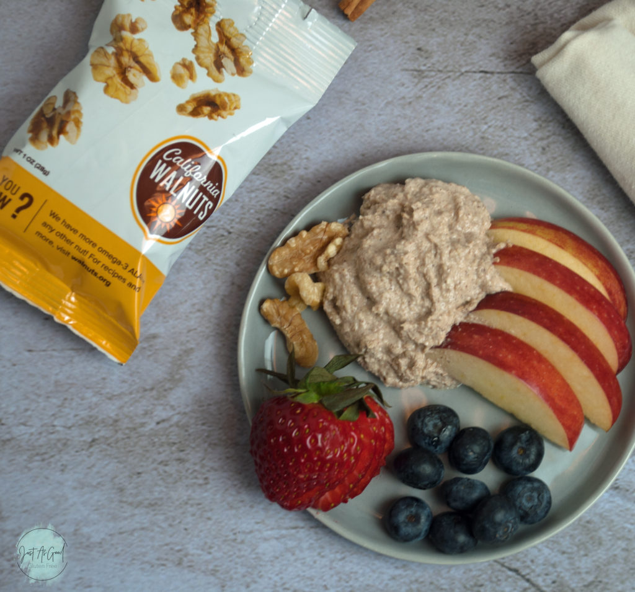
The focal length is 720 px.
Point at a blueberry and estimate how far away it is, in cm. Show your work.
Location: (433, 428)
Edge pixels: (407, 432), (458, 423)
Size in the image = sqrt((458 - 407)^2 + (432 - 423)^2) = 52 px
Real size: about 1.9 cm
Distance = focal length * real size / size in the image = 720 * 1.9 / 52 = 26.3 cm
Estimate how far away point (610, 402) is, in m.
0.256
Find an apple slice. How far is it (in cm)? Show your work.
Location: (557, 350)
Edge pixels: (488, 294), (621, 407)
Size in the image = sqrt((621 - 488)^2 + (407 - 294)^2) = 175 px
Real size: about 6.0 cm
Distance = focal length * real size / size in the image = 720 * 6.0 / 175 = 24.7 cm
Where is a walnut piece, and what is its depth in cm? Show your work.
Location: (307, 250)
Edge pixels: (269, 271), (346, 226)
Size in the image = sqrt((346 - 269)^2 + (271 - 226)^2) = 89 px
Real size: about 3.3 cm
Distance = focal length * real size / size in the image = 720 * 3.3 / 89 = 26.7 cm
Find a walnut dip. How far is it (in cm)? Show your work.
Location: (409, 277)
Edge pixels: (373, 372), (446, 184)
Size in the image = sqrt((446 - 373)^2 + (372 - 184)^2) = 202 px
Real size: about 7.2 cm
Distance = focal length * real size / size in the image = 720 * 7.2 / 202 = 25.7 cm
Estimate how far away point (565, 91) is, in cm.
27.6
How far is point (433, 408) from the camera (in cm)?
26.2
